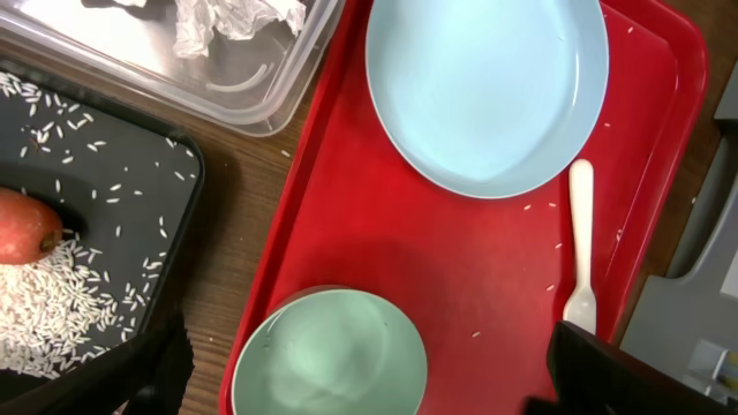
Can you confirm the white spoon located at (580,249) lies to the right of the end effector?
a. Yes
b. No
a
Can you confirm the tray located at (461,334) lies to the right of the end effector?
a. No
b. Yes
b
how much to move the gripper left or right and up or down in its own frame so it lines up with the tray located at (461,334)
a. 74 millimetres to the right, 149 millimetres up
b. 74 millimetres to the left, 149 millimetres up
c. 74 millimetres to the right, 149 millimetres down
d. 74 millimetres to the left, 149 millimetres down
c
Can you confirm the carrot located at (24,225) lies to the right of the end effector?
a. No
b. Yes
a
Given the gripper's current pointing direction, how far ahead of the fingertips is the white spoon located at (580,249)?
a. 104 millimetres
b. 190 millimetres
b
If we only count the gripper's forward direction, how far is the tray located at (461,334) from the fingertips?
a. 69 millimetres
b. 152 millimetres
b
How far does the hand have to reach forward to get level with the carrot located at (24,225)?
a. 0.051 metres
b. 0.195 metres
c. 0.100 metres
c
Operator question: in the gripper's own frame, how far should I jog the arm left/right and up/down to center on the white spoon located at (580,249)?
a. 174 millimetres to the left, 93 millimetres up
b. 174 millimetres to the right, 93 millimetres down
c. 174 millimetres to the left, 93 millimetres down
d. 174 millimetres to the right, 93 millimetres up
b
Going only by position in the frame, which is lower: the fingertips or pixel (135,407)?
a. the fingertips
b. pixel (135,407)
b
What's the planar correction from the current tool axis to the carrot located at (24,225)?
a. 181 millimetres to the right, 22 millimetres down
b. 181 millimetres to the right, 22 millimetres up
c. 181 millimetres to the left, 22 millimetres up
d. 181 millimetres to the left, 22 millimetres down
d
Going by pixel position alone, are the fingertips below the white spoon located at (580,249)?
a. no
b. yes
b
